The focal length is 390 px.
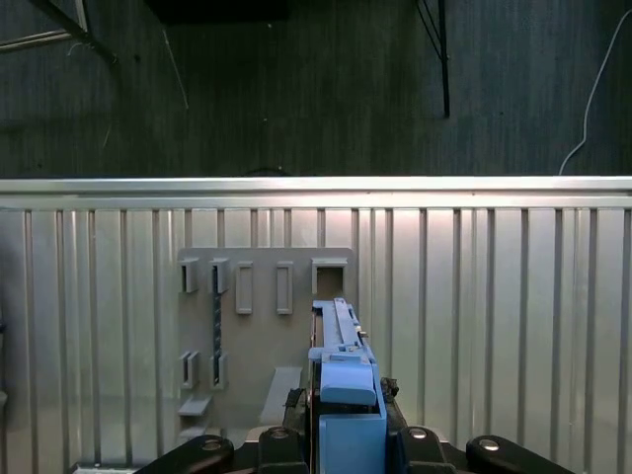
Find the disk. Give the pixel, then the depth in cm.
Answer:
[341,395], 12.3 cm

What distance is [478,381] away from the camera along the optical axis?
0.461m

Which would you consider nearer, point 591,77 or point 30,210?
point 30,210

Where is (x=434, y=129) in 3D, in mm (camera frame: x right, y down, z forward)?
(379, -359, 1252)

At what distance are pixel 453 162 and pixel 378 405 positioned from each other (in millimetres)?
1244

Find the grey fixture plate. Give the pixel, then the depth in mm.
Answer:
(262, 336), 456 mm

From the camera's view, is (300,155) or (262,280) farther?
(300,155)

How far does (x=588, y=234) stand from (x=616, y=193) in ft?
0.187

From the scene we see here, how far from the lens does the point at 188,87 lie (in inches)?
50.28

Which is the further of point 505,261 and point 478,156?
point 478,156

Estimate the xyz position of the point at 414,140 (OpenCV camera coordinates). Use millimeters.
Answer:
(316, -324, 1255)

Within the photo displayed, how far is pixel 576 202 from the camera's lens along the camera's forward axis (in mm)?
449

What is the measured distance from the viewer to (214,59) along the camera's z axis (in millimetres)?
1272

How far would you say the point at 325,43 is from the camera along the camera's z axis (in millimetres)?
1257

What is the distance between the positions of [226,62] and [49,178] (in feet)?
2.335

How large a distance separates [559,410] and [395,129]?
0.974 m

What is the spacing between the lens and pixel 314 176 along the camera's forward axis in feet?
4.166

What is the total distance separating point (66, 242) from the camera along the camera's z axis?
46.7cm

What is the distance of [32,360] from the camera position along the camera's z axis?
47.4 cm
